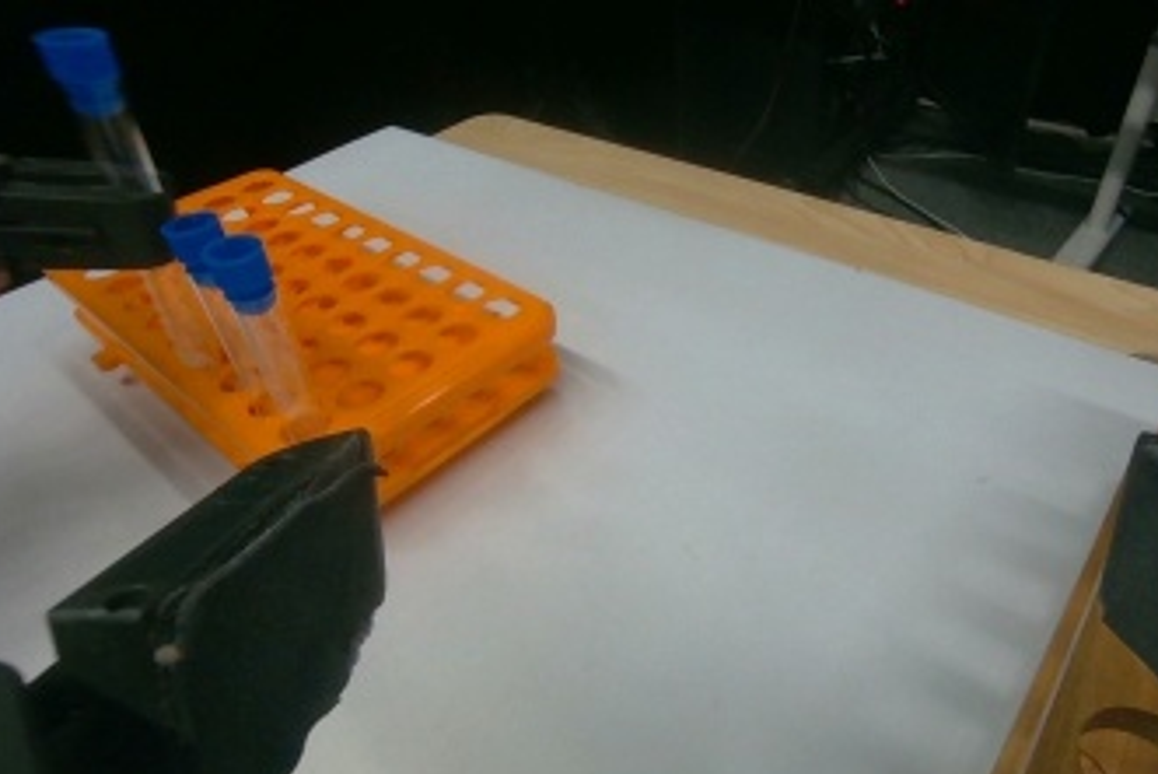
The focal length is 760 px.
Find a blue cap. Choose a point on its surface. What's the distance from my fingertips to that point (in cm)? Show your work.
Where the fingertips would meet: pixel (723, 463), depth ≈ 11.2 cm
Blue cap: pixel (75, 47), depth ≈ 17.1 cm
Forward = object depth - fingertip depth = 17.1 - 11.2 = 5.9 cm
Right of the fingertips ≈ -14.2 cm
Down from the fingertips ≈ -9.1 cm
Total distance = √(forward² + right² + down²) = √(5.9² + (-14.2)² + (-9.1)²) = 17.9 cm
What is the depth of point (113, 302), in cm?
33.3
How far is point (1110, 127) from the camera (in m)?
1.863
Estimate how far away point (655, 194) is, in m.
0.525
